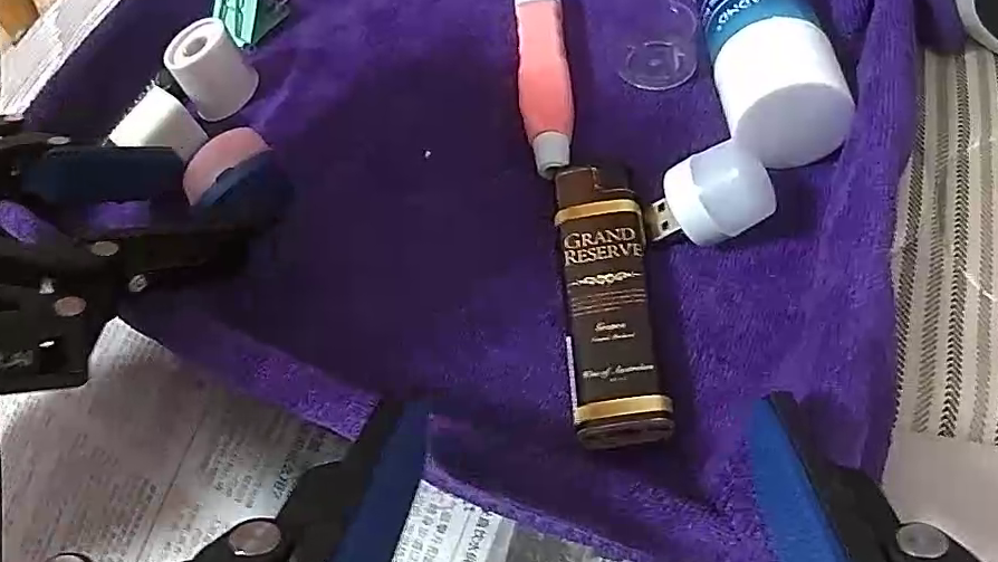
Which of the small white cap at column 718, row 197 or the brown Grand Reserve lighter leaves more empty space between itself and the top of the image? the brown Grand Reserve lighter
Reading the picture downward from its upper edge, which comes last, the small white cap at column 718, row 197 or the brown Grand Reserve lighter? the brown Grand Reserve lighter
